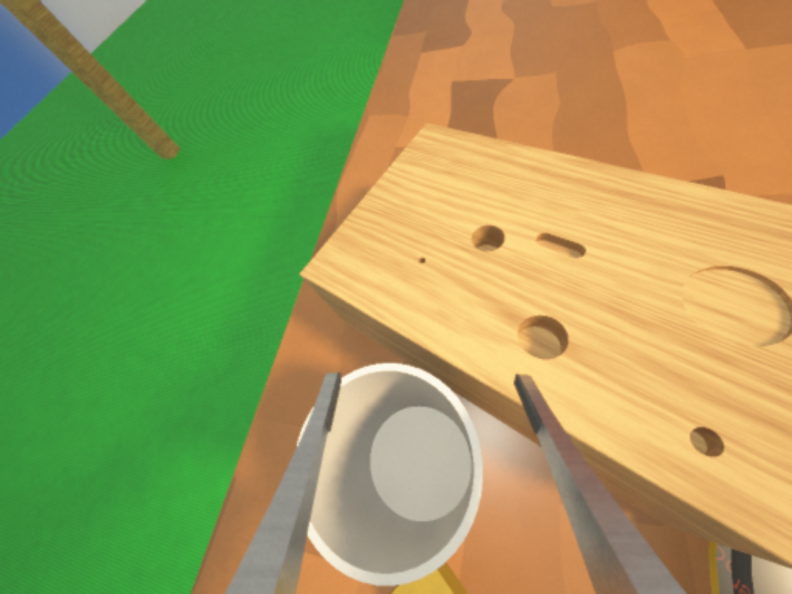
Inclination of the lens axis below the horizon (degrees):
60
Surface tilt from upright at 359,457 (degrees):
3
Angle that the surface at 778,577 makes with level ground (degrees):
0
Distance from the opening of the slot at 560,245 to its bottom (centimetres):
0.6
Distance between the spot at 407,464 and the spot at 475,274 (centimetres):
12.4
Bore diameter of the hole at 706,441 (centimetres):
1.0
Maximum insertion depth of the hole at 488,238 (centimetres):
1.8
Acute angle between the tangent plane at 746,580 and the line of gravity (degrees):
66
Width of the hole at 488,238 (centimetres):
1.7
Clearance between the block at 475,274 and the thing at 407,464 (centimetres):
1.1
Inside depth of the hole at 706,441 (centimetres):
0.9
